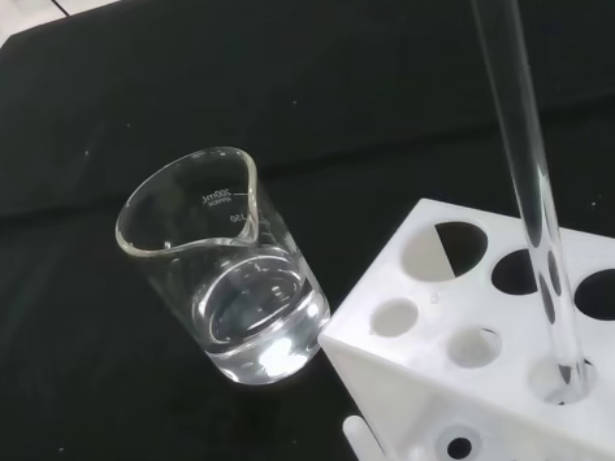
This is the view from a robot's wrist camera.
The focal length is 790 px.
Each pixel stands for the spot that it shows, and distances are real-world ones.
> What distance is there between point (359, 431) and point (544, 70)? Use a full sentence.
The distance from point (359, 431) to point (544, 70) is 29.7 centimetres.
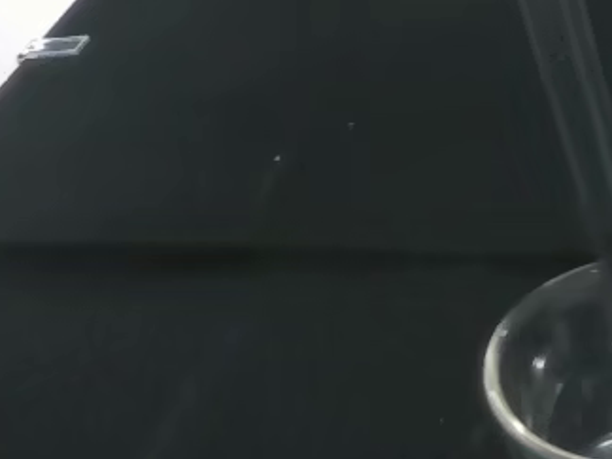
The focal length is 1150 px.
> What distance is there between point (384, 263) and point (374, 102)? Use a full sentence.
The distance from point (384, 263) to point (374, 102) is 12.2 centimetres.
